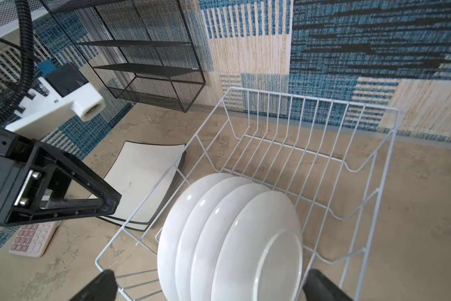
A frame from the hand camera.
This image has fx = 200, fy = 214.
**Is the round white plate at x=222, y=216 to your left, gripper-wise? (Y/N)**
N

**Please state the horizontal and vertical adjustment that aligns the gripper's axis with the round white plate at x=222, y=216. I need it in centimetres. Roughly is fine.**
right 2 centimetres; down 6 centimetres

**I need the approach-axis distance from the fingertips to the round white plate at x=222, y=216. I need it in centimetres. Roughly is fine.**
12 centimetres

